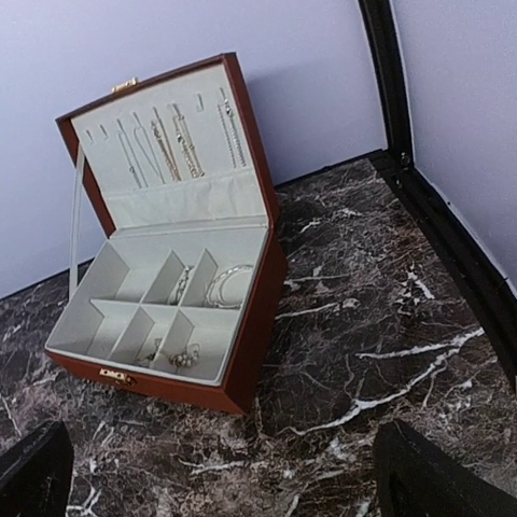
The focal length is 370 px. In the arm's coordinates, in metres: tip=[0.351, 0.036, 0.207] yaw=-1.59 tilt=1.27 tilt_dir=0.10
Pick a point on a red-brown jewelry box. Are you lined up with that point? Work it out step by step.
Red-brown jewelry box: at (168, 318)
Going straight down, the gripper lands at: (322, 509)
Gap right in the image ≈ -0.132 m
Gap up in the image ≈ 0.204 m
Image right, in the arm's axes = (cos(yaw), sin(yaw)) = (cos(-1.59), sin(-1.59)) = (-0.019, -1.000)
Image up, in the arm's axes = (-sin(yaw), cos(yaw)) = (1.000, -0.019)
Move = gap right * image right + gap up * image up = -0.132 * (-0.019, -1.000) + 0.204 * (1.000, -0.019) = (0.207, 0.128) m
Goal = tip + move = (0.351, 0.036) + (0.207, 0.128) = (0.558, 0.164) m
Distance to move = sqrt(0.207^2 + 0.128^2) = 0.243 m
Lined up (within 0.02 m)? 0.243 >= 0.02, so no
